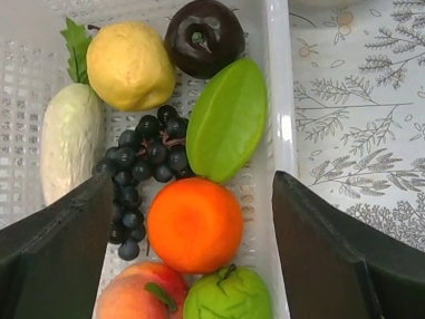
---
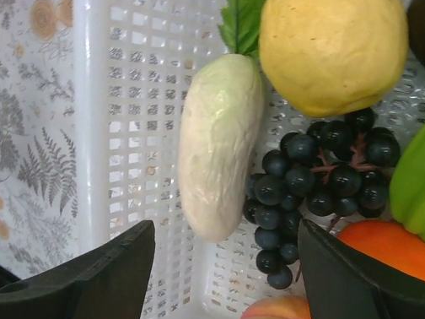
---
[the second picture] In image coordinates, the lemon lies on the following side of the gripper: right.
